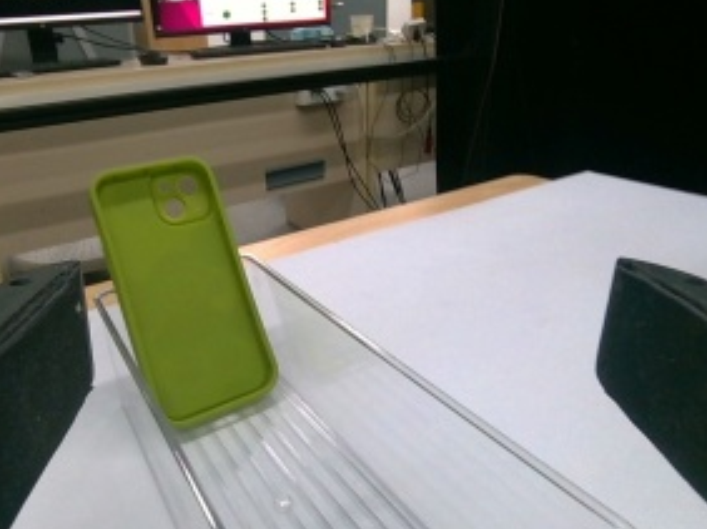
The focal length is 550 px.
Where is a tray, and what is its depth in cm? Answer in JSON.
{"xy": [455, 427], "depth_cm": 20.1}
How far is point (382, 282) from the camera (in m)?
0.461
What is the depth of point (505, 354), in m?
0.354
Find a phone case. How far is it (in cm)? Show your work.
Location: (184, 289)
Endpoints: (142, 166), (223, 411)
Size in pixels = sqrt((223 - 142)^2 + (411 - 166)^2) = 258 px
Actual size ≈ 15.1 cm
Depth = focal length * actual size / size in pixels = 550 * 15.1 / 258 = 32.2 cm
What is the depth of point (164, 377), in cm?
30.5
